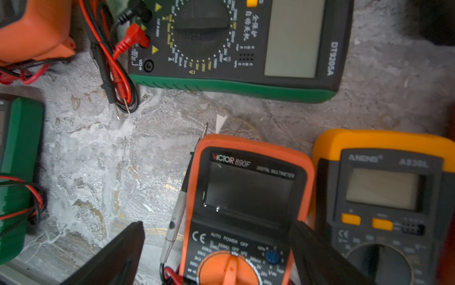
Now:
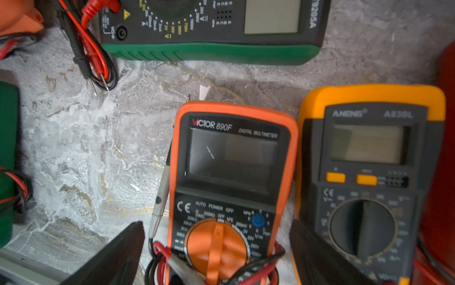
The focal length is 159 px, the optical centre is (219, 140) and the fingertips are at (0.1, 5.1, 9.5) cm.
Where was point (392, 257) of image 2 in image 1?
out of view
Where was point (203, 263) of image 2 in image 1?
out of view
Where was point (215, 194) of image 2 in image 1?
[230, 227]
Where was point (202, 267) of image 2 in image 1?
out of view
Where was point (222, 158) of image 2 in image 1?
[239, 192]
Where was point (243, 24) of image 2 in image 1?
[264, 66]
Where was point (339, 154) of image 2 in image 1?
[355, 196]
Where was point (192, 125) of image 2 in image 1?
[211, 159]
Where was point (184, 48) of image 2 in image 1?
[207, 83]
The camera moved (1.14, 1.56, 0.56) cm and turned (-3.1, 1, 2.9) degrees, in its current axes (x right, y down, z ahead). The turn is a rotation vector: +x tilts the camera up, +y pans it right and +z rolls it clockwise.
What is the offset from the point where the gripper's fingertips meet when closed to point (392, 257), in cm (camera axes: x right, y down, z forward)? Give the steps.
Match in image 1: out of view, so can't triangulate
Estimated depth ≈ 9.7 cm
Right of the camera ≈ 10.6 cm
Down from the camera ≈ 6.6 cm
Offset = (right, down, depth) - fingertips = (10.6, 6.6, 9.7) - (0.1, 5.1, 9.5) = (10.5, 1.5, 0.2) cm
Would closing now pinch that exact spot? no
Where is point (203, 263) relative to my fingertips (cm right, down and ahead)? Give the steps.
Match in image 1: out of view, so can't triangulate
Estimated depth ≈ 11.2 cm
Right of the camera ≈ -1.1 cm
Down from the camera ≈ 8.0 cm
Offset = (right, down, depth) - fingertips = (-1.1, 8.0, 11.2) - (0.1, 5.1, 9.5) = (-1.2, 2.9, 1.7) cm
Would closing now pinch that exact spot? no
